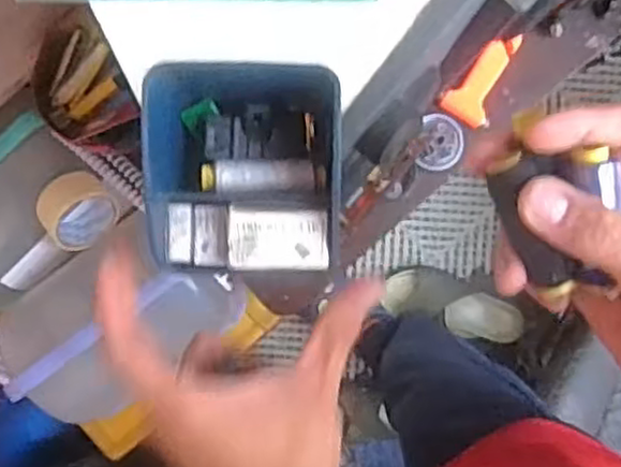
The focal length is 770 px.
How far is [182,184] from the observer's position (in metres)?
0.417

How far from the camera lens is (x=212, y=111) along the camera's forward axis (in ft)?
1.359

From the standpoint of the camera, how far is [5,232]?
106.1 cm

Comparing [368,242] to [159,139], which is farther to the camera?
[368,242]

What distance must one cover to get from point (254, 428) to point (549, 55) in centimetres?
70.2

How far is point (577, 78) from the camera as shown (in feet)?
4.807

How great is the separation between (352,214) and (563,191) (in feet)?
1.512

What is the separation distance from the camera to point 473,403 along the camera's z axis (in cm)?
79.5

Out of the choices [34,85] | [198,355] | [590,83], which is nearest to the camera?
[198,355]

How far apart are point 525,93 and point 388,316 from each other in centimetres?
57.2

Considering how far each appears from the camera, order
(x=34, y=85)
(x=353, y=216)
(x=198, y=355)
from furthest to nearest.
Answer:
(x=34, y=85) → (x=353, y=216) → (x=198, y=355)

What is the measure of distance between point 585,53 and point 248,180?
0.671m

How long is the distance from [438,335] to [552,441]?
532 mm

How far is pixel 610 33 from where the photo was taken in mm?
931

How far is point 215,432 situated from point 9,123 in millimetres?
659

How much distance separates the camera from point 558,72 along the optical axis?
941 millimetres

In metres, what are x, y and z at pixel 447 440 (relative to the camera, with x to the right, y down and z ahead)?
(0.141, 0.213, 0.801)

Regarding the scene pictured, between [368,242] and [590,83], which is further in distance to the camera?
[590,83]

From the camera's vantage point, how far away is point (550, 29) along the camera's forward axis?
91.2cm

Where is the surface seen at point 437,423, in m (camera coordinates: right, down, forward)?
(0.131, 0.197, 0.804)

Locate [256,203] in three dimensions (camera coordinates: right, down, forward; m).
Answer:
(-0.027, -0.015, 0.390)

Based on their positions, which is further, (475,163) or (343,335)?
(343,335)

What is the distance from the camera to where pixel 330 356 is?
1.295 ft
